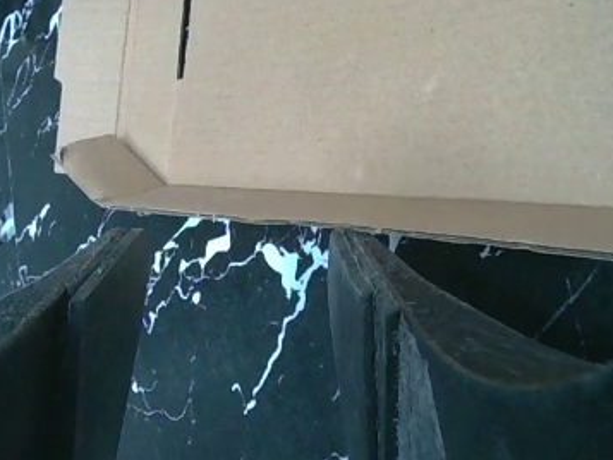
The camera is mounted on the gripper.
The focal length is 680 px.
Fingertips to the cardboard near (498, 4): how far? Roughly is fine.
Answer: about 8 cm
